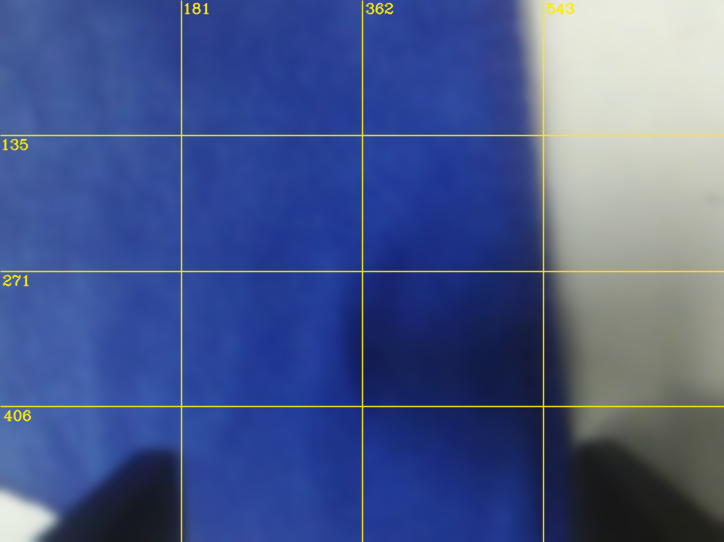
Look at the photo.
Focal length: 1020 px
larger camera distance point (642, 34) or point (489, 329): Point (489, 329).
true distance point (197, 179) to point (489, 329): 5.1 centimetres.
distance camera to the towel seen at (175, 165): 15.7 centimetres.
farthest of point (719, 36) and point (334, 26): Point (334, 26).
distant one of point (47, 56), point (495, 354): Point (47, 56).
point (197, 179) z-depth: 15.5 centimetres.
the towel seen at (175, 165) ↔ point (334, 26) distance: 3.8 centimetres.
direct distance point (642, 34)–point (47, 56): 9.7 centimetres.
